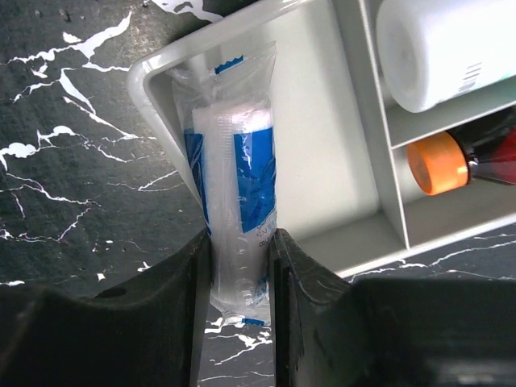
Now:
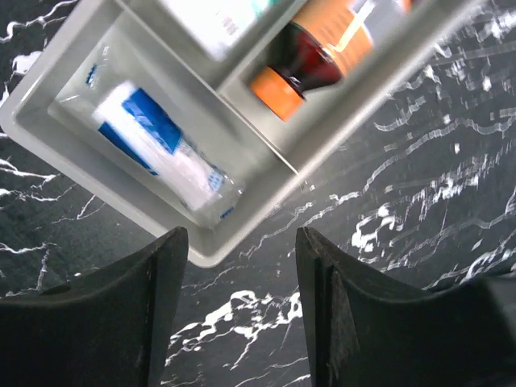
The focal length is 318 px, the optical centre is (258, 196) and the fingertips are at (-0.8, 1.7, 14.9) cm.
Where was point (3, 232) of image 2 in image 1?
[45, 172]
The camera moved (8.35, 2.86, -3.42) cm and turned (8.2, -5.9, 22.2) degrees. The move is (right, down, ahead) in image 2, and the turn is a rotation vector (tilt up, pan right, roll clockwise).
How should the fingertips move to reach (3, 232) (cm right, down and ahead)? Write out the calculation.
In image 1: (45, 172)
Lens distortion: small
Without the rotation = (45, 172) rotated by (-8.2, 5.9, -22.2) degrees = (101, 289)
Disparity in x = 101 - 3 = 98 px
Pixels from centre = 101 - 258 = -157 px
Depth = (focal length · move right - pixels from centre · move ahead) / disparity = (318 · 8.35 - (-157) · (-3.42)) / 98 = (2655.3 - 536.94) / 98 = 2118.36 / 98 = 21.6 cm
Right of the camera ≈ -17.6 cm
Down from the camera ≈ 2.5 cm
Offset = (right, down, depth) - fingertips = (-17.6, 2.5, 21.6) - (-0.8, 1.7, 14.9) = (-16.8, 0.8, 6.7) cm
Between the fingers? no
